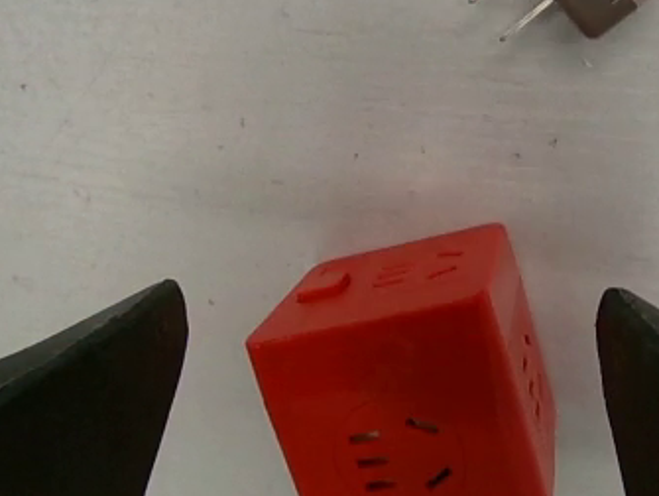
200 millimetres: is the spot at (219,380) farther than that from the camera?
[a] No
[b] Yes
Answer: b
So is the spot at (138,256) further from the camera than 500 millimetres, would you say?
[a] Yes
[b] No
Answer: b
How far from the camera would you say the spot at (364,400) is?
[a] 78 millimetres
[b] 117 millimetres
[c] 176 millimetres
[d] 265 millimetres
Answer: c
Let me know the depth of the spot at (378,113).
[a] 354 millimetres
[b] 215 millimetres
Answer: b
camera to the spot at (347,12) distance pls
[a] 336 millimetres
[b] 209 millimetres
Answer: b
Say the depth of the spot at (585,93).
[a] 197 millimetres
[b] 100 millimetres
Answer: a
